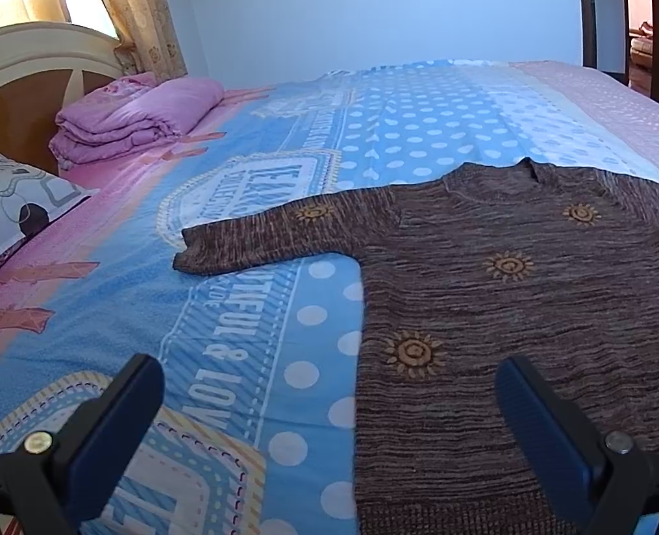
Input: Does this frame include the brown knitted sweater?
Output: Yes
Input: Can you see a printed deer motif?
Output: No
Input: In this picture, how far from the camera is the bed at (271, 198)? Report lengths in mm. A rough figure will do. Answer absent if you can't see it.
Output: 622 millimetres
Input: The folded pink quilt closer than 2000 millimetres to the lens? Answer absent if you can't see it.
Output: Yes
